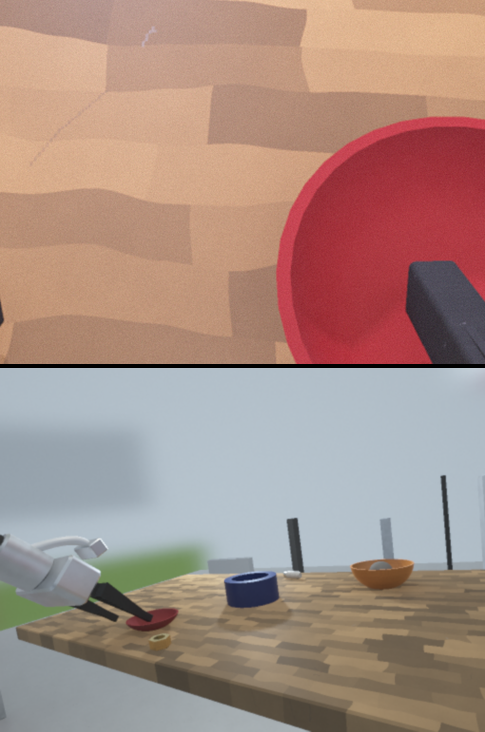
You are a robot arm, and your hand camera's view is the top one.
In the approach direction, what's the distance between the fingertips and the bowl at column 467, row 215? Along the tool axis, the bowl at column 467, row 215 sits beyond the tool tip by 0.024 m.
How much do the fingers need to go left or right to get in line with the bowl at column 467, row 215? The side offset from the fingertips to the bowl at column 467, row 215 works out to 0.065 m to the right.
